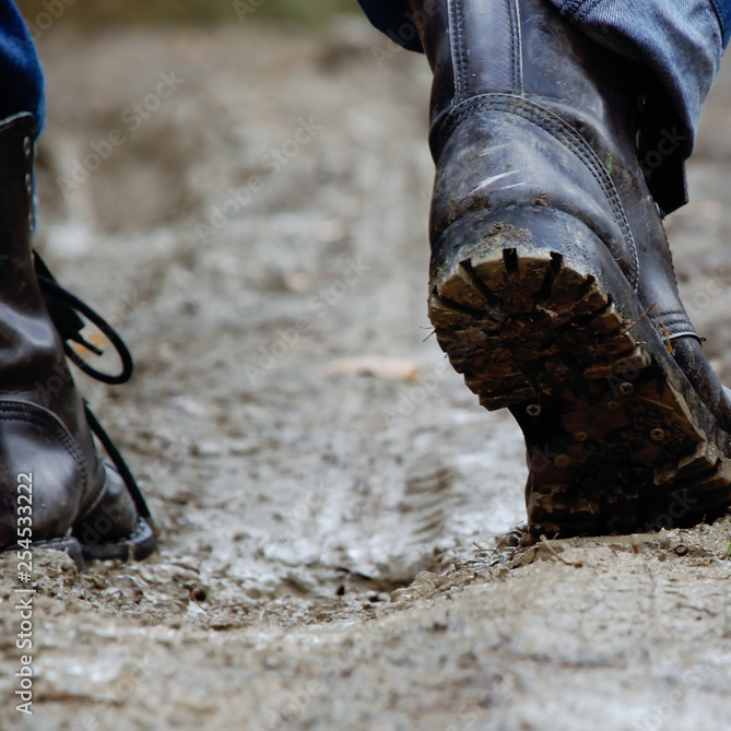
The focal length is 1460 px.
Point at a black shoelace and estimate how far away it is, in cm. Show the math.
Location: (73, 332)
Endpoints: (36, 254), (152, 529)
Size in the image = √((152 − 36)² + (529 − 254)²) = 298 px
Real size ≈ 16.8 cm
Depth = focal length × real size ÷ size in the image = 1460 × 16.8 ÷ 298 = 82.3 cm
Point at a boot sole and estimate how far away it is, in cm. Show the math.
Location: (579, 377)
Endpoints: (461, 220), (691, 525)
Size in the image = √((691 − 461)² + (525 − 220)²) = 382 px
Real size ≈ 18.0 cm
Depth = focal length × real size ÷ size in the image = 1460 × 18.0 ÷ 382 = 68.8 cm
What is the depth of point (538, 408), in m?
0.70
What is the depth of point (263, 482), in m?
0.96
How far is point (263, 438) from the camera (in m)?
1.03
